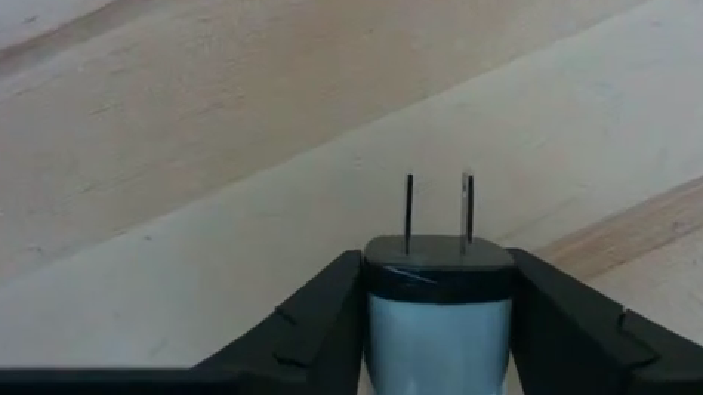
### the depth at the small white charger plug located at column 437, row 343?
Approx. 0.081 m.

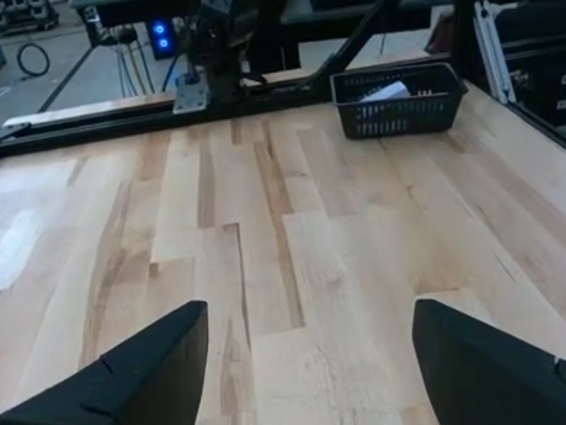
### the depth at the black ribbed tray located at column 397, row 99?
Approx. 0.564 m.

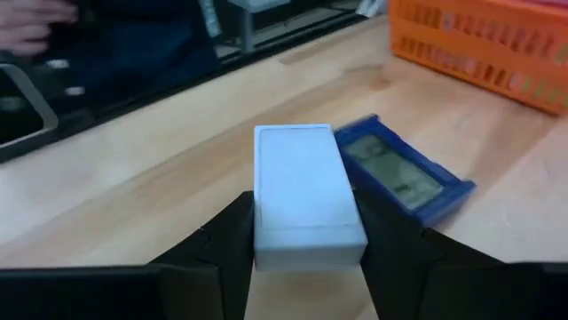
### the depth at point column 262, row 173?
Approx. 0.105 m.

